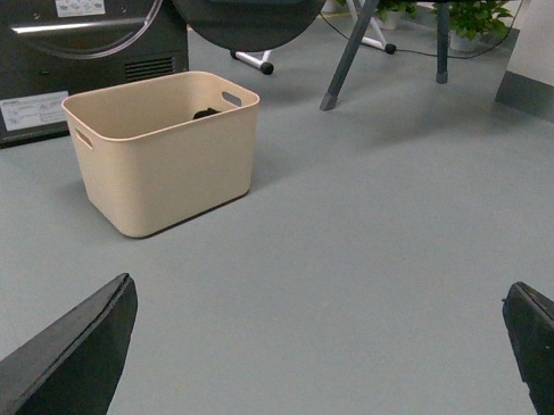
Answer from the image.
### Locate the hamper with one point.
<165, 149>

